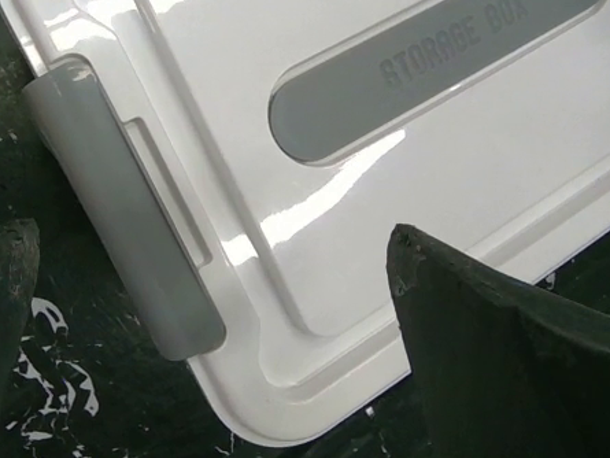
The estimated width of the grey latch located at (78, 125) is 2.1cm.
The longest measurement of the grey latch located at (78, 125) is around 10.2cm.
Comparing the lid located at (385, 18) and the grey latch located at (78, 125), the more distant object is the lid.
